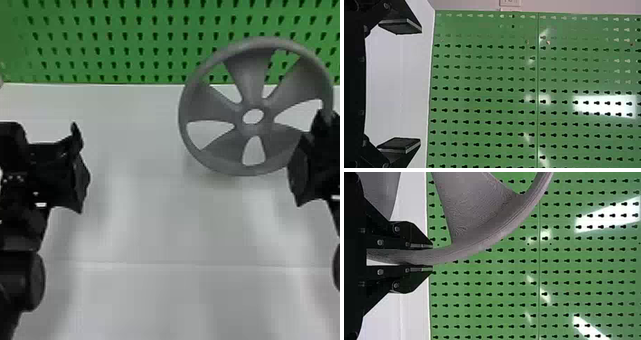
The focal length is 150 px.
Note to self: check how much farther point x=541, y=222 is from the camera than point x=379, y=327.
A: 84 mm B: 444 mm C: 146 mm D: 254 mm
-> D
How far is point x=609, y=199 to point x=424, y=327?
A: 1658 mm B: 591 mm C: 2778 mm D: 990 mm
-> D
Distance from camera to point x=424, y=197: does it exceed 1000 mm?
A: Yes B: No
-> B
Estimate how far point x=541, y=222 lies from point x=379, y=327 in the physical scene.
A: 987 mm B: 683 mm
-> B
How far off is point x=424, y=197 from point x=471, y=329?
A: 2114 mm B: 1145 mm C: 3904 mm D: 620 mm
-> D
What's the distance to point x=609, y=199 from the camera position?
A: 664 mm B: 1063 mm
-> A
Please report the distance between the lens and point x=623, y=269.
A: 384 mm B: 683 mm C: 216 mm
-> B
